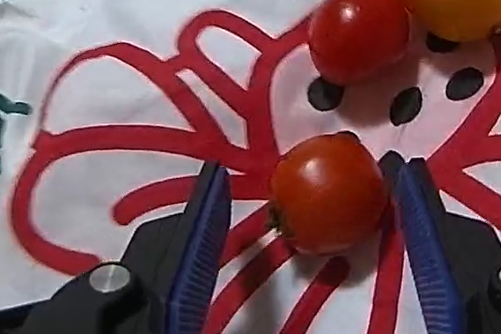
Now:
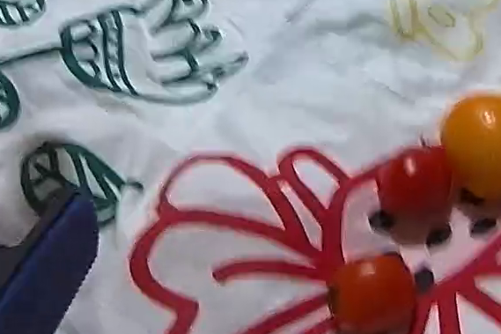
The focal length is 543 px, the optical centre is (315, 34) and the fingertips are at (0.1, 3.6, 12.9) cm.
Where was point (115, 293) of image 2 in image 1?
[2, 260]
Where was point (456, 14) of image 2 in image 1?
out of view
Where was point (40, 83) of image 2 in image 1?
out of view
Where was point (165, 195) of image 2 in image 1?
[44, 117]
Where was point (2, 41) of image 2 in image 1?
out of view
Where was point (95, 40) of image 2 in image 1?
out of view
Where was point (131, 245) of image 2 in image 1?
[10, 193]
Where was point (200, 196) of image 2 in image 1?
[81, 111]
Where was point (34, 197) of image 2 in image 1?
out of view
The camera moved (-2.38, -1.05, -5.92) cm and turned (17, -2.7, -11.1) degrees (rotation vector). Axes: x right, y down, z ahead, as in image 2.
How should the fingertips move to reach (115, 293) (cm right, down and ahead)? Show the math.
Same point in image 1: (2, 260)
Lens distortion: too large to triangulate
Estimated depth ≈ 16.7 cm
Right of the camera ≈ -7.1 cm
Down from the camera ≈ 9.2 cm
From the fingertips = (right, down, depth) - fingertips = (-7.1, 9.2, 16.7) - (0.1, 3.6, 12.9) = (-7.2, 5.6, 3.8) cm
Between the fingers? no
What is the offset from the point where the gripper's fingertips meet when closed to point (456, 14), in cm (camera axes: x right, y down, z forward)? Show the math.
Same point in image 1: out of view, so can't triangulate
Estimated depth ≈ 27.5 cm
Right of the camera ≈ 7.3 cm
Down from the camera ≈ -1.1 cm
From the fingertips = (right, down, depth) - fingertips = (7.3, -1.1, 27.5) - (0.1, 3.6, 12.9) = (7.2, -4.7, 14.6) cm
Between the fingers? no
